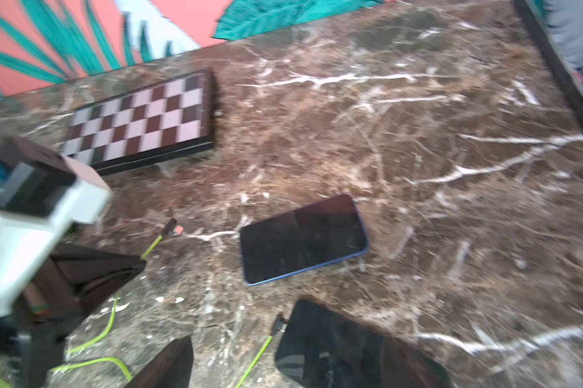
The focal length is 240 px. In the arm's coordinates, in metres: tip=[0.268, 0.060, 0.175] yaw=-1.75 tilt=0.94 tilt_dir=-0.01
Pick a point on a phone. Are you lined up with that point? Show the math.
Phone: at (306, 239)
Going straight down, the gripper lands at: (320, 345)
Offset right in the image ~ -0.009 m
Offset up in the image ~ 0.102 m
Image right, in the arm's axes = (cos(yaw), sin(yaw)) = (cos(-1.75), sin(-1.75)) = (-0.178, -0.984)
Image up, in the arm's axes = (-sin(yaw), cos(yaw)) = (0.984, -0.178)
Move = offset right * image right + offset up * image up = -0.009 * (-0.178, -0.984) + 0.102 * (0.984, -0.178) = (0.102, -0.009) m
Target = tip + move = (0.268, 0.060) + (0.102, -0.009) = (0.370, 0.051) m
Length of the move = sqrt(0.102**2 + (-0.009)**2) = 0.102 m
Lined up (within 0.02 m)? 0.102 >= 0.02, so no
